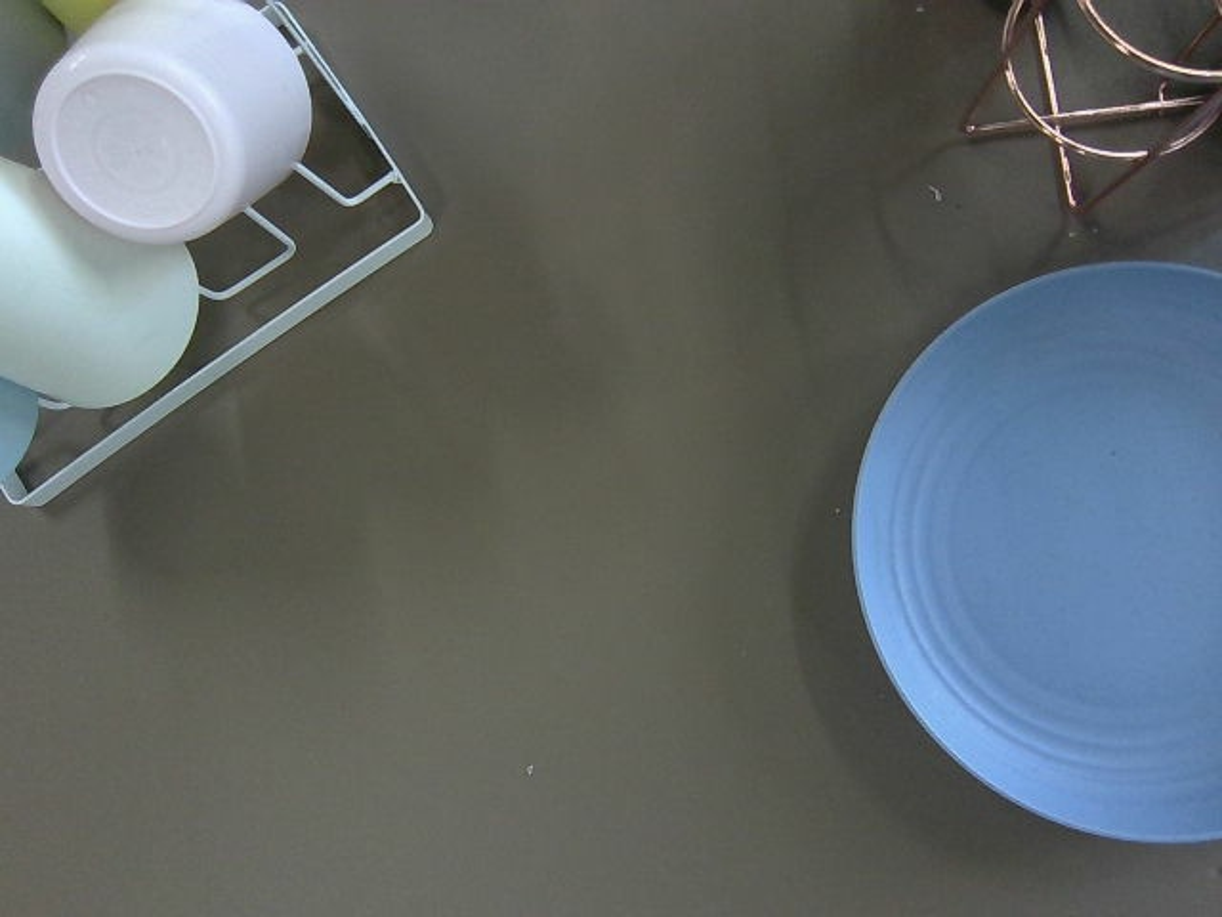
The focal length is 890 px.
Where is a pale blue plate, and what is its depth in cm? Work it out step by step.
Pixel: (1037, 514)
Opposite edges: (1037, 279), (1037, 812)
Span in pixels = 812 - 279 = 533 px
True span: about 21.3 cm
Depth = focal length * true span / span in pixels = 890 * 21.3 / 533 = 35.6 cm
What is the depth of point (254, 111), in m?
0.275
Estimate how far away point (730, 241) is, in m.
0.401
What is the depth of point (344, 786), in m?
0.388
